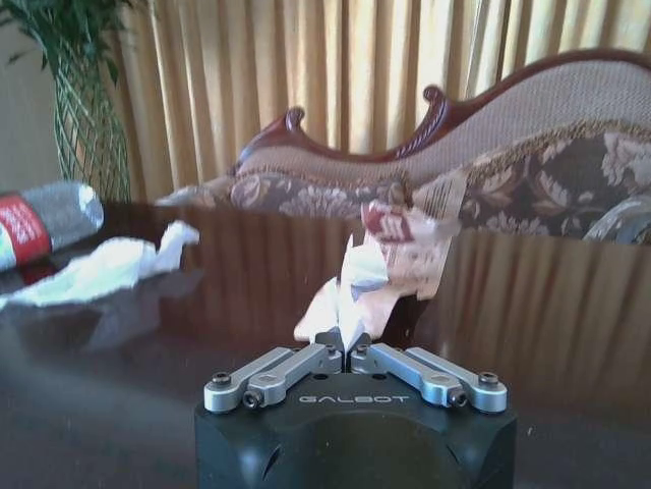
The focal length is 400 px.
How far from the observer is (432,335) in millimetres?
266

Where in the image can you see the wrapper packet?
(392, 265)

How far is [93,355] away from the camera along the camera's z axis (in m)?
0.259

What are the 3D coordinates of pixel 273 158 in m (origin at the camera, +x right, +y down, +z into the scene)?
(-0.207, -0.375, 1.694)

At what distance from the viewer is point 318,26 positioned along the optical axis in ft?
6.657

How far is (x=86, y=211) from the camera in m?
0.435

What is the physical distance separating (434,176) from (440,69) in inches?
28.07

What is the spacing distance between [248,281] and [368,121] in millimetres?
1906

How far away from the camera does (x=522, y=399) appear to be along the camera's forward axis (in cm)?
21.4

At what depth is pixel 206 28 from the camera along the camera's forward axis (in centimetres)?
219.8

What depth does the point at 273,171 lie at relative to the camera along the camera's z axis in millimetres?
1554

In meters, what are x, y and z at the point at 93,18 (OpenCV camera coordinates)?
(-0.945, -0.941, 1.630)

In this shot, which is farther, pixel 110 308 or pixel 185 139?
pixel 185 139

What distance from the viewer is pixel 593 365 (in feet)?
0.781

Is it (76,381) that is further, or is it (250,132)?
(250,132)

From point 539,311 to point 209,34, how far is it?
2.409 m

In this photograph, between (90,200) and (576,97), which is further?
(576,97)

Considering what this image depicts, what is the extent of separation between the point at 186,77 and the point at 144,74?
0.290 meters
